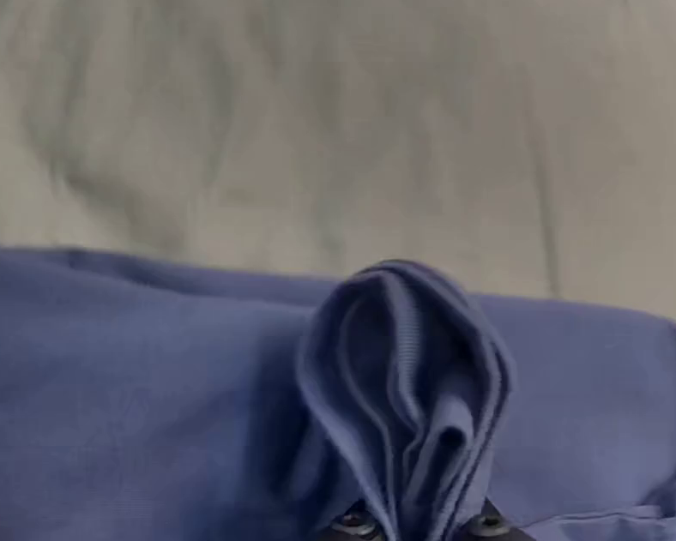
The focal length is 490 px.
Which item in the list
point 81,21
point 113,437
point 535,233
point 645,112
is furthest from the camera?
point 645,112

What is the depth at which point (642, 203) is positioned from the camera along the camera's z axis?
21.3cm

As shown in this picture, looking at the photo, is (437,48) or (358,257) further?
(437,48)

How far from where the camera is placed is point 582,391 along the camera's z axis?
13.8 centimetres

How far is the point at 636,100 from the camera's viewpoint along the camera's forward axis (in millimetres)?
244

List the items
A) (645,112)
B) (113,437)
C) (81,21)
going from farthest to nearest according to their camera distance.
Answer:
(645,112), (81,21), (113,437)

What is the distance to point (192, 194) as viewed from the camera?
5.28 inches

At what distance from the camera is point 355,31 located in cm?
17.4

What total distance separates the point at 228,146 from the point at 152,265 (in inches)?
1.68

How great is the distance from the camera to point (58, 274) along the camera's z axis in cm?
10.7

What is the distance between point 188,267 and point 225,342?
0.97 inches

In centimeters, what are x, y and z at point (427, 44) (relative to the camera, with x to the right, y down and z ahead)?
(3.4, -9.5, 18.7)

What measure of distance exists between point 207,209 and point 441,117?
9.5cm

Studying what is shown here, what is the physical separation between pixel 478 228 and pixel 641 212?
111 mm

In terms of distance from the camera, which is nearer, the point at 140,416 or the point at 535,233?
the point at 140,416

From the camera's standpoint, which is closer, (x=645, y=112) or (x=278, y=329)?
(x=278, y=329)

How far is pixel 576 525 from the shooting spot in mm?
123

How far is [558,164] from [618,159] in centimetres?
5.0

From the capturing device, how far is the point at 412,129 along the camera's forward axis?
16.9 cm

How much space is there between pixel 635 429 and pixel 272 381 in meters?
0.12

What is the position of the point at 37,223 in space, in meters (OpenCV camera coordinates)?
(-0.081, -0.013, 0.117)

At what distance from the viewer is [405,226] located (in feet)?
0.51

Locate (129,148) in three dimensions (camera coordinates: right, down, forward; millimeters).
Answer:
(-61, -34, 131)
